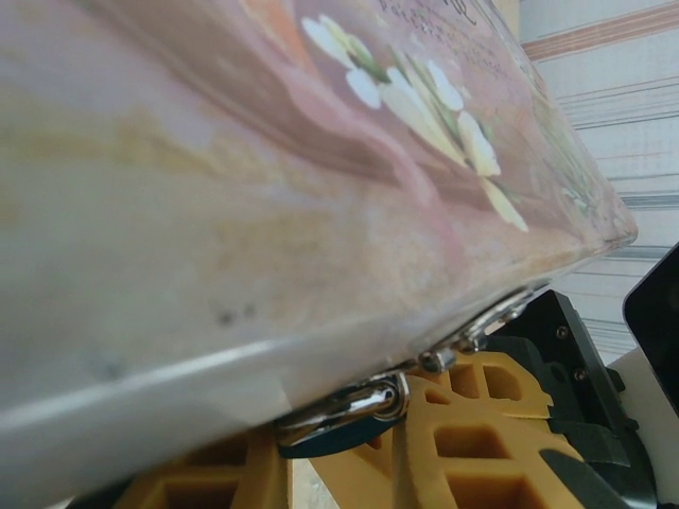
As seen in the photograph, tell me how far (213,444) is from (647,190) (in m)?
0.67

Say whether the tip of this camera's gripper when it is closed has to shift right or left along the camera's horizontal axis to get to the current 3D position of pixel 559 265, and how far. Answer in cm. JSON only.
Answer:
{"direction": "right", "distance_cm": 4.9}

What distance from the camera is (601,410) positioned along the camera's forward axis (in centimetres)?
12.5

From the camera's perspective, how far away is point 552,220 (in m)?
0.10

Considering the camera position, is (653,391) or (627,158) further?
(627,158)

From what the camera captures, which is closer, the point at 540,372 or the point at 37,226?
the point at 37,226

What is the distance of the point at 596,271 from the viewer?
611mm

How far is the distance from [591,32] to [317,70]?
0.67m

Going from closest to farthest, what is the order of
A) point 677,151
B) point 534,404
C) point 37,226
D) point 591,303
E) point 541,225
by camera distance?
point 37,226 → point 541,225 → point 534,404 → point 677,151 → point 591,303

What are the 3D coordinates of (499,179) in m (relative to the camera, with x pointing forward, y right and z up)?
(0.089, 0.035, 0.016)

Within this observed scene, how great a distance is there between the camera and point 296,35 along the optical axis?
61 millimetres

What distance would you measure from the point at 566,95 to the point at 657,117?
0.12 m

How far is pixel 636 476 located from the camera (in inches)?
4.63

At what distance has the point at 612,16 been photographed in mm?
541

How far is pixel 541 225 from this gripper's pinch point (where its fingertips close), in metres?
0.06

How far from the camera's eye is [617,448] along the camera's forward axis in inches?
4.63

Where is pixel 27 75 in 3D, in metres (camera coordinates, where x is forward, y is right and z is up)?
(0.036, -0.027, 0.016)

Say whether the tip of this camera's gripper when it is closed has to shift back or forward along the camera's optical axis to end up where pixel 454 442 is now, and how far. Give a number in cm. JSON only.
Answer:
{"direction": "back", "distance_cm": 2.4}

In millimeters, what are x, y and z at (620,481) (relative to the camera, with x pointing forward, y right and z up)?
(114, 78, -63)

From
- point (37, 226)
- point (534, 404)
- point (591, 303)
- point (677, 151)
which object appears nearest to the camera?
point (37, 226)

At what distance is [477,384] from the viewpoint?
0.392 ft

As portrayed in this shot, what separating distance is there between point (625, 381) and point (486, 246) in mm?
101

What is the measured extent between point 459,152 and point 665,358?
0.08 m

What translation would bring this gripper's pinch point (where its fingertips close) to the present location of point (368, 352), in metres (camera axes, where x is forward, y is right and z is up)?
(-0.037, 0.002, 0.021)

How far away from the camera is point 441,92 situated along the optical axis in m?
0.09

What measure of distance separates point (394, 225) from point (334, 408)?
3.0 cm

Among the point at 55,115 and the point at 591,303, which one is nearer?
the point at 55,115
